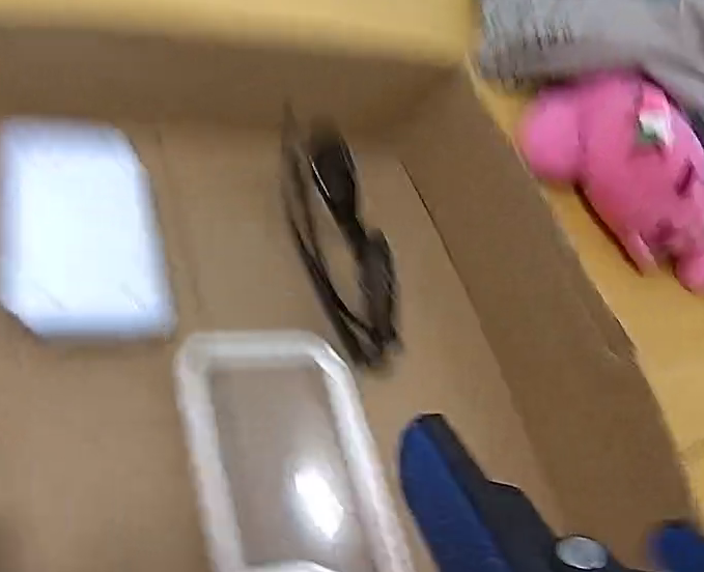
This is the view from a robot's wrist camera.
Q1. what depth is pixel (x=212, y=470) at
Use a full sentence.
A1. In this image, the depth of pixel (x=212, y=470) is roughly 0.241 meters.

Q2. Estimate the camera's range to pixel (x=81, y=396). Tell me briefly.
A2. The camera depth at pixel (x=81, y=396) is 0.231 meters.

Q3. If I drew a straight line from pixel (x=359, y=551) to pixel (x=212, y=470), how long would it be? Tell me briefly.
A3. The straight-line distance between pixel (x=359, y=551) and pixel (x=212, y=470) is 0.071 meters.

Q4. Depth to pixel (x=59, y=404), please. Tell me briefly.
A4. The range from the camera to pixel (x=59, y=404) is 0.225 meters.

Q5. Depth-wise, which is further back, pixel (x=184, y=35) or pixel (x=674, y=38)? Use a full sentence.
A5. Between pixel (x=674, y=38) and pixel (x=184, y=35), the one that lies farther from the camera is pixel (x=674, y=38).

Q6. I'd like to know the distance between pixel (x=184, y=35) and pixel (x=81, y=396). Use a full sentence.
A6. Pixel (x=81, y=396) lies at a distance from pixel (x=184, y=35) of about 0.187 meters.

